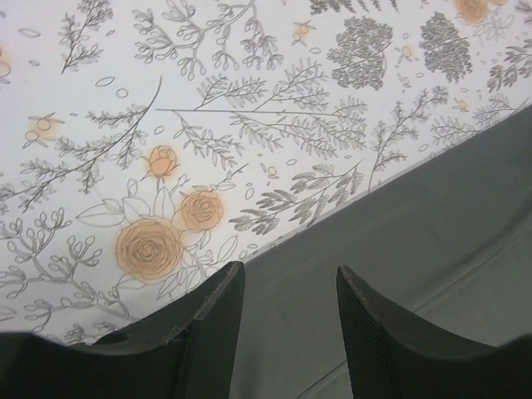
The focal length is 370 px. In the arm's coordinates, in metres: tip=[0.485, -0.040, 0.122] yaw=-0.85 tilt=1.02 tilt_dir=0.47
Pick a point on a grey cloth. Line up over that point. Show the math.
Grey cloth: pixel (452, 240)
Going straight down, the gripper lands at: (230, 267)
Gap right in the picture ≈ 0.193 m
Gap up in the picture ≈ 0.024 m
Picture right, in the arm's axes = (cos(yaw), sin(yaw)) = (cos(-0.85), sin(-0.85)) = (0.660, -0.751)
Picture up, in the arm's axes = (-sin(yaw), cos(yaw)) = (0.751, 0.660)
Move = gap right × picture right + gap up × picture up = 0.193 × (0.660, -0.751) + 0.024 × (0.751, 0.660) = (0.145, -0.129) m
Goal = tip + move = (0.485, -0.040) + (0.145, -0.129) = (0.630, -0.169) m
Length of the move = √(0.145² + (-0.129)²) = 0.194 m
Lined up already (within 0.02 m)? 0.194 ≥ 0.02, so no
